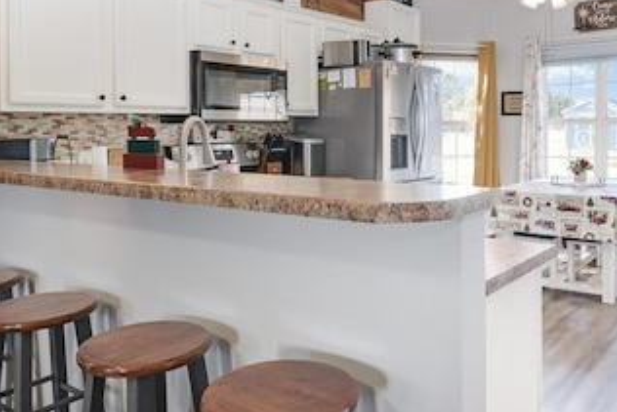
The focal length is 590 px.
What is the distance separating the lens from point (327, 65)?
14.7ft

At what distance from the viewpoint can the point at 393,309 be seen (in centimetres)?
139

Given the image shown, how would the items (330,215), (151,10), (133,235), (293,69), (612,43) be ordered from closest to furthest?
(330,215)
(133,235)
(151,10)
(293,69)
(612,43)

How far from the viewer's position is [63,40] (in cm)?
302

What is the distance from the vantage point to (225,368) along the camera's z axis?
5.85ft

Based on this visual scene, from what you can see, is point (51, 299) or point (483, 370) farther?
point (51, 299)

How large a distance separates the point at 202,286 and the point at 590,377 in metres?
2.27

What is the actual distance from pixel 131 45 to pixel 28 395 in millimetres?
2003

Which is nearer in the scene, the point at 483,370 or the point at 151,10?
the point at 483,370

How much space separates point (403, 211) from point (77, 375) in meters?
1.72

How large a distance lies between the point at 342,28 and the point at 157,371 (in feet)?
12.1

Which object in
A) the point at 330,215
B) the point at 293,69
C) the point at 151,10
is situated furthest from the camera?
the point at 293,69

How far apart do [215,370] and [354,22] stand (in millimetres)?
3606

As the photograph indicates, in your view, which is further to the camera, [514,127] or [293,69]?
[514,127]

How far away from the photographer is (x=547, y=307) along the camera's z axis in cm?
418

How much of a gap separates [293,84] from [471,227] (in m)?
3.22

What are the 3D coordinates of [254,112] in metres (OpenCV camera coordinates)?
(-0.35, -0.65, 3.99)

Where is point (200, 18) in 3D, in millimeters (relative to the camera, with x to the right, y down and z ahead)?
(-660, -1170, 3630)

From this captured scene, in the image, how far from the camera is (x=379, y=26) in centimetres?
510

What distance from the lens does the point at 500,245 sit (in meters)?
1.78

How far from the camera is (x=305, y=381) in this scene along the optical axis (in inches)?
54.3

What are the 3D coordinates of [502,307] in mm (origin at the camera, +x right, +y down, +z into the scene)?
(530, 272, 1571)

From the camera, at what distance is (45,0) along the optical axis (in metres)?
2.93
